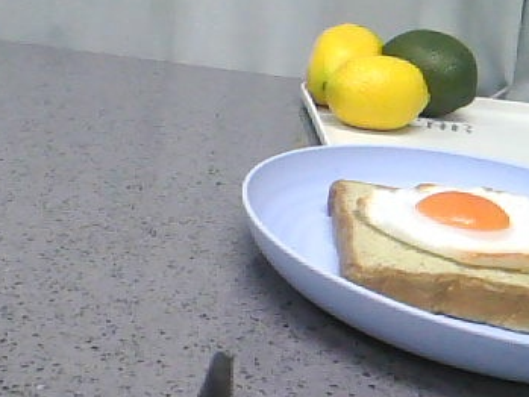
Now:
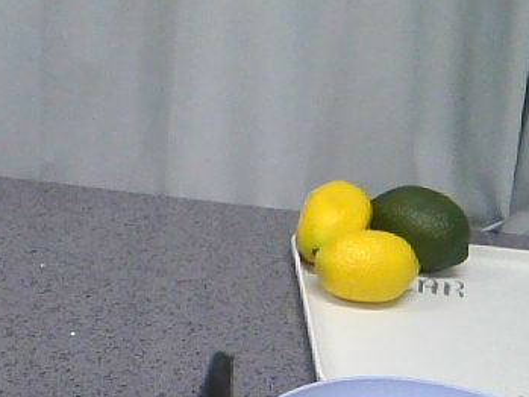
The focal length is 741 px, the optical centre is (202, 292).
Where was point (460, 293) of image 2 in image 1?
[467, 130]
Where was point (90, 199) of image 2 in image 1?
[98, 61]
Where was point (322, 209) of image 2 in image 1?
[332, 45]
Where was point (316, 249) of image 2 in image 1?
[326, 81]
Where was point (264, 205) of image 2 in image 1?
[271, 74]
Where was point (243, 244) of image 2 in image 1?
[252, 94]
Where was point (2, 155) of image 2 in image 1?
[10, 19]
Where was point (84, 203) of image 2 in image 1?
[92, 63]
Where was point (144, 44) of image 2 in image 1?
out of view
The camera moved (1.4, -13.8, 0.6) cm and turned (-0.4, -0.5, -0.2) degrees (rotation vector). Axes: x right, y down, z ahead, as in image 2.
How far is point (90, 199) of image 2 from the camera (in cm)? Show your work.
Match in image 1: (98, 61)
Lens distortion: small
With the camera's turn undone = (98, 61) rotated by (0.4, 0.5, 0.2) degrees = (105, 55)
Parallax in y = 55 − 199 = -144 px
Pixels from centre = 55 − 292 = -237 px
Depth = (focal length × move down − pixels from centre × move ahead) / parallax = (741 × (-13.8) − (-237) × 0.6) / (-144) = (-10225.8 − (-142.2)) / (-144) = -10083.6 / (-144) = 70.0 cm
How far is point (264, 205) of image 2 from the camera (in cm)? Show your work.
Match in image 1: (271, 74)
Lens distortion: small
With the camera's turn undone = (271, 74) rotated by (0.4, 0.5, 0.2) degrees = (278, 68)
Parallax in y = 68 − 205 = -137 px
Pixels from centre = 68 − 292 = -224 px
Depth = (focal length × move down − pixels from centre × move ahead) / parallax = (741 × (-13.8) − (-224) × 0.6) / (-137) = (-10225.8 − (-134.4)) / (-137) = -10091.4 / (-137) = 73.7 cm
